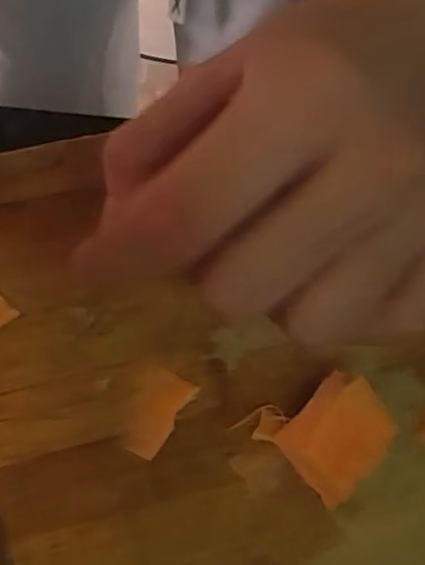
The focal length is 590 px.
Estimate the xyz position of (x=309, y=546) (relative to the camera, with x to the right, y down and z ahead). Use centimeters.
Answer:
(2.9, 7.9, 17.4)

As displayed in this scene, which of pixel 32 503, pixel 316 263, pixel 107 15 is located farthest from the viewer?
pixel 107 15

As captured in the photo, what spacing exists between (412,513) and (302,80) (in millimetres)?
132

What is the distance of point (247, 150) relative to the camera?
0.13 m

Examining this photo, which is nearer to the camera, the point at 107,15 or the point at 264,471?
the point at 264,471

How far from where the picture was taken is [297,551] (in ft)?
0.57

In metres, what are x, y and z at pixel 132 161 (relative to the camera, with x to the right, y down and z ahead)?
(-0.022, -0.033, 0.162)

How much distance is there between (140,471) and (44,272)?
0.07 m

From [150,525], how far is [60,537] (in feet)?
0.09

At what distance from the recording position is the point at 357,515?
17.8 centimetres

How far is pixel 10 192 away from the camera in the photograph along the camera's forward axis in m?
0.21

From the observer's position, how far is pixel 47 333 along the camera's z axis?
189 millimetres

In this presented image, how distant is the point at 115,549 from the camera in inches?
6.61

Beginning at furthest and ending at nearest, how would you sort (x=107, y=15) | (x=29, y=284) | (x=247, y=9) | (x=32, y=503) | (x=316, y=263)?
1. (x=107, y=15)
2. (x=247, y=9)
3. (x=29, y=284)
4. (x=32, y=503)
5. (x=316, y=263)

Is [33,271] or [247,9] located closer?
[33,271]

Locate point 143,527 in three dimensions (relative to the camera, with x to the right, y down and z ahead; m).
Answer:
(-0.020, 0.073, 0.171)

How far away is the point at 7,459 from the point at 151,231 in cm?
9.5

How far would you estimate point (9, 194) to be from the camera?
205 mm

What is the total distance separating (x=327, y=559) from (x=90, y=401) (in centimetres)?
8.6

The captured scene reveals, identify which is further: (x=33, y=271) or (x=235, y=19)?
(x=235, y=19)

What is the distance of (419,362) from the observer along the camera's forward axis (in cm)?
19.7

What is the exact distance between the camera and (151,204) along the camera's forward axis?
0.13 metres

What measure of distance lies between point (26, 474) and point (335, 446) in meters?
0.09
